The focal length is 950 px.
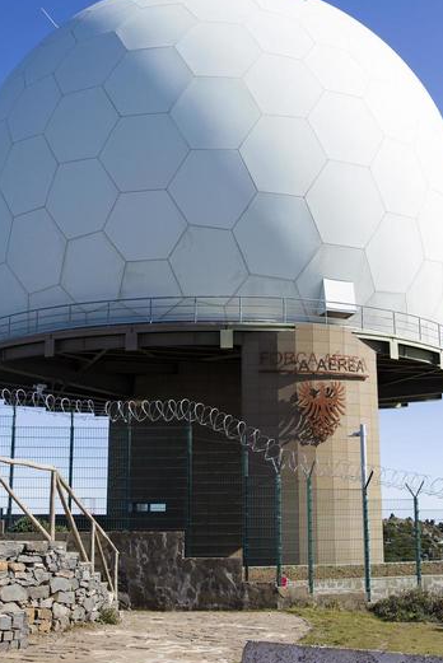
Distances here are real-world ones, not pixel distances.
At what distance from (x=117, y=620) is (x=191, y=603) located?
2.50m

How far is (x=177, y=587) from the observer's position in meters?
16.8

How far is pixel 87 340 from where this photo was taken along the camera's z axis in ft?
72.4

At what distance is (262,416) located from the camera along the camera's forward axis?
67.8 feet

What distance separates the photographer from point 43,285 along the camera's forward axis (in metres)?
23.2

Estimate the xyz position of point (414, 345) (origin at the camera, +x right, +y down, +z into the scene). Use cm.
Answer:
(478, 34, 2339)

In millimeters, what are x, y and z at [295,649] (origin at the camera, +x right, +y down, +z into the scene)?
(472, 2006, 6076)

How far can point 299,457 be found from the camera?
20526 mm

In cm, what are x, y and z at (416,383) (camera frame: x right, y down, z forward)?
(572, 152, 2765)

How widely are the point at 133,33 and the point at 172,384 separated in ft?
29.4

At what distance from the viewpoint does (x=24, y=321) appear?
23.6m

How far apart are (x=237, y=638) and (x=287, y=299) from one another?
10164mm

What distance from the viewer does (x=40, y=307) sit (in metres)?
23.3

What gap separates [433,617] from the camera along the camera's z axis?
15701 mm

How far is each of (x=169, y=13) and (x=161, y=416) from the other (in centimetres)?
1135

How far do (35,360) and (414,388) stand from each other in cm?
1115

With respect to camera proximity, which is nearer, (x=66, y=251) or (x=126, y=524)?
(x=126, y=524)

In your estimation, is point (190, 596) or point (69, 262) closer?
point (190, 596)

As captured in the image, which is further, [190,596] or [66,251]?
[66,251]

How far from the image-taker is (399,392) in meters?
28.5

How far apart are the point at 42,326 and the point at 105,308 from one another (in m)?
1.89
